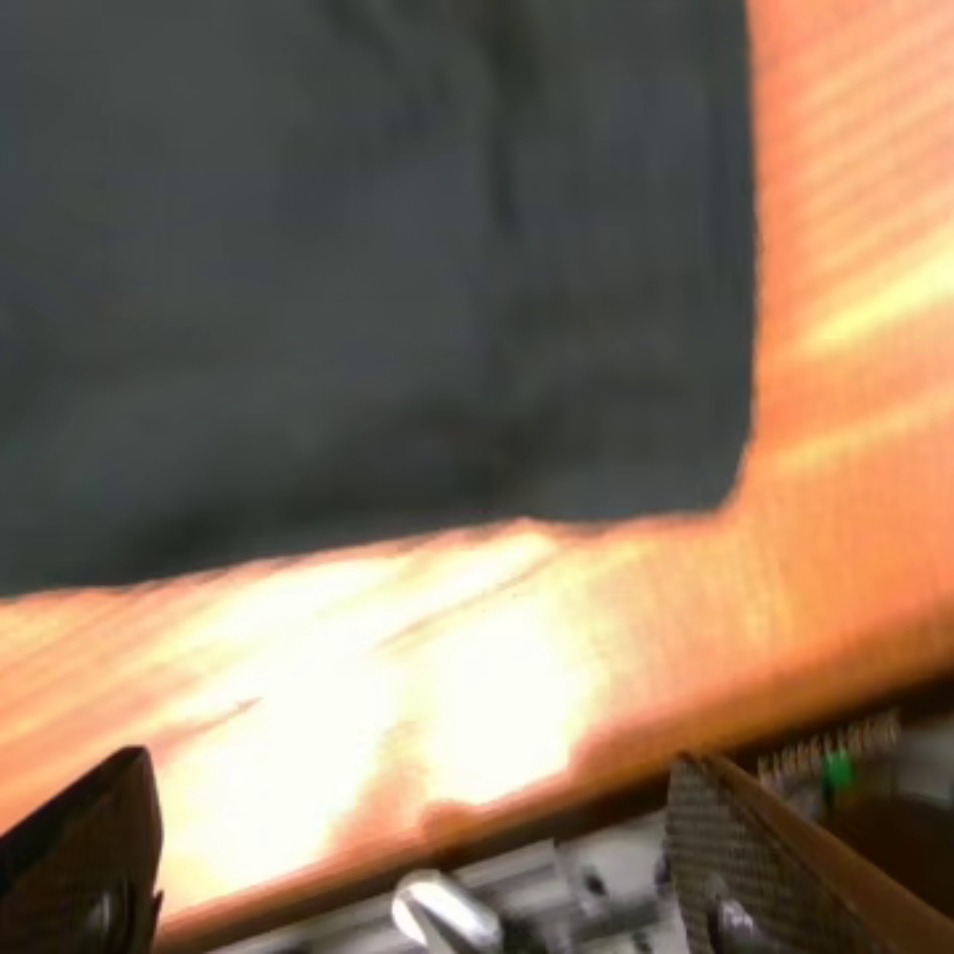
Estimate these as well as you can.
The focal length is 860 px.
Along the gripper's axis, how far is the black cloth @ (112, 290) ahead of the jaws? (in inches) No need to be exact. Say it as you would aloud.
eight inches
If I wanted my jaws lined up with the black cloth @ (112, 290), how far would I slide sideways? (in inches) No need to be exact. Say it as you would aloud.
four inches to the left
